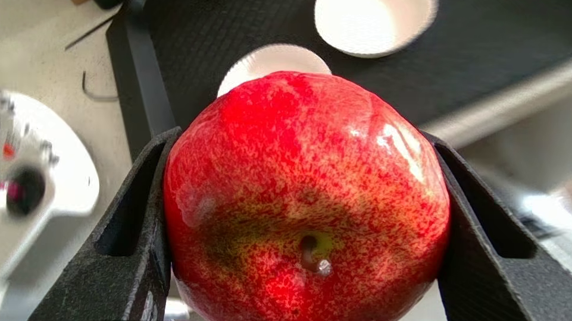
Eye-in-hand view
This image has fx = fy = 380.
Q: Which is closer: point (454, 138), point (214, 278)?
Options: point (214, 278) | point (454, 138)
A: point (214, 278)
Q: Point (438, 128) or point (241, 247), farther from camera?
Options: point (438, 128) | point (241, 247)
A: point (438, 128)
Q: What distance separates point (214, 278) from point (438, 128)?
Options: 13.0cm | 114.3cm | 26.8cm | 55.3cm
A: 26.8cm
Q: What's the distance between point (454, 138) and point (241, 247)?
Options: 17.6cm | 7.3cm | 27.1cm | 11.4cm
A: 27.1cm
